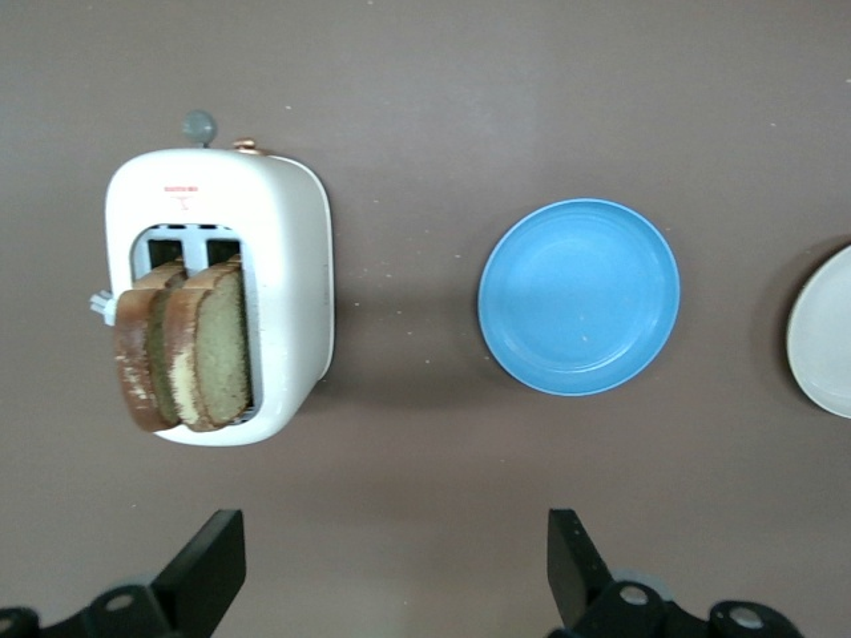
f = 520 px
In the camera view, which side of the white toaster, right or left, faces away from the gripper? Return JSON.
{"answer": "left"}
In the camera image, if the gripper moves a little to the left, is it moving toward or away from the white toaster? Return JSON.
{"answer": "toward"}
